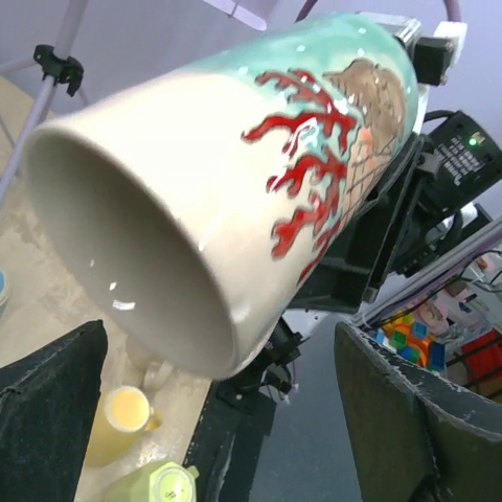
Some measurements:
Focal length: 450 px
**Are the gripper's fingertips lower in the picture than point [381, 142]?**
Yes

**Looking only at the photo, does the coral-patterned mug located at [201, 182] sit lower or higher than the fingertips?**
Higher

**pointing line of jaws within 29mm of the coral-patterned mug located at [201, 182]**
No

